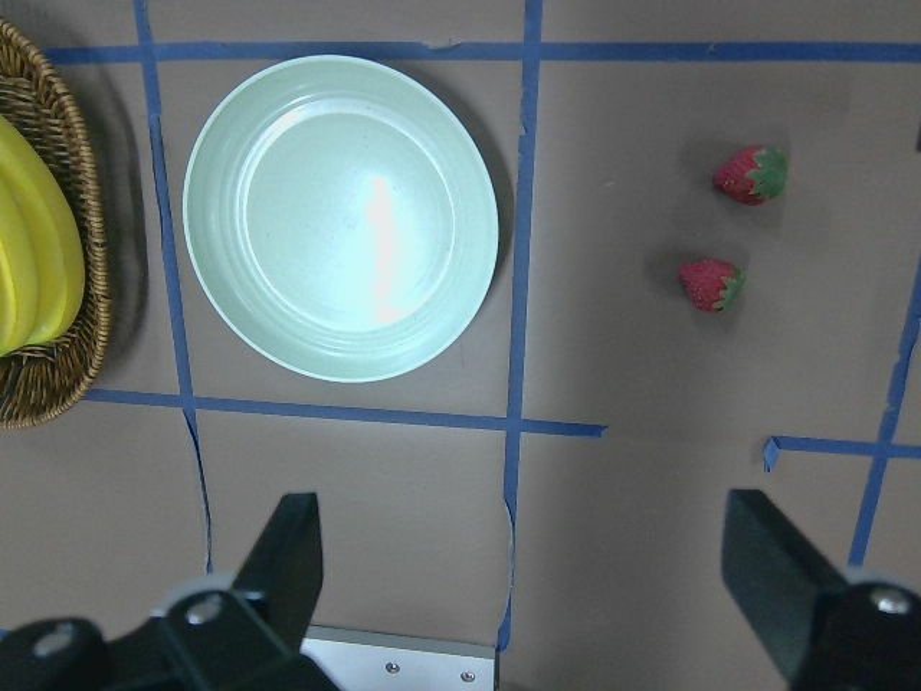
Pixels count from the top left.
[request] For the TCP to reach the plate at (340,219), what translation is needed in the TCP frame in meters?
[reply] 0.100 left / 0.060 up / 0.279 forward
[request] What left/right and up/down correction puts the strawberry at (753,176) dead ahead of the jaws in meters?
[reply] 0.135 right / 0.084 up
[request] Is the strawberry at (753,176) still farther away than 0.6 metres along the line the tool tip is pointing?
[reply] No
